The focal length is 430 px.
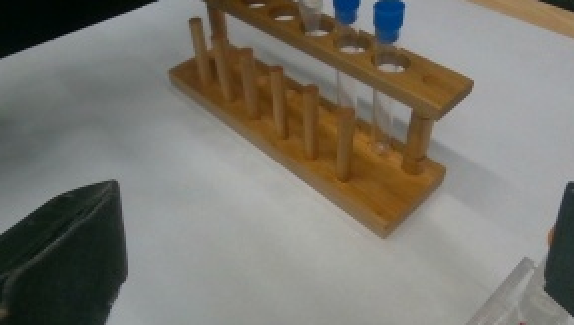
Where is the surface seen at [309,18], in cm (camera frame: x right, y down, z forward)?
(1.5, -9.1, 27.7)

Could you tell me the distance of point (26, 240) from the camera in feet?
0.211

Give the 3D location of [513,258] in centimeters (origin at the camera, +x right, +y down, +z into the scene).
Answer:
(13.6, 5.8, 25.8)

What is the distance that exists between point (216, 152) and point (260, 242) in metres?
0.091

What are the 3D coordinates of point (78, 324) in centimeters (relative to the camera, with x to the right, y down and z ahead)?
(-3.4, 2.6, 7.0)

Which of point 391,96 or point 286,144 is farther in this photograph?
point 286,144

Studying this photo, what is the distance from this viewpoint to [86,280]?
0.072 m

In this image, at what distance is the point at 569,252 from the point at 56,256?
89 mm

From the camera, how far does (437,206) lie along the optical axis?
0.287 metres

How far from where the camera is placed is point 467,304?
0.239 metres

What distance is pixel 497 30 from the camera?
44.1cm

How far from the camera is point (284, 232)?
277mm

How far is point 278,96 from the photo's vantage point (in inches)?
11.44

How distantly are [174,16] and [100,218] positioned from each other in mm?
458

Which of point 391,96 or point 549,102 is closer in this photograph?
point 391,96

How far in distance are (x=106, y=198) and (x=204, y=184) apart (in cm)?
23.2

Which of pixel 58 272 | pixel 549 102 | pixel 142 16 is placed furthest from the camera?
pixel 142 16

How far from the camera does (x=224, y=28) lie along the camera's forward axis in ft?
1.237

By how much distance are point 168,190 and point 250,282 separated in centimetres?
9.6

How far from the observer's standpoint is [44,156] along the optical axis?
0.336 m

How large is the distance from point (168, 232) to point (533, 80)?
1.088 ft

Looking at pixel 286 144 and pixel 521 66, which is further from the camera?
pixel 521 66

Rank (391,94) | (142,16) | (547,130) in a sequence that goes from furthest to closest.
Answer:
(142,16) → (547,130) → (391,94)
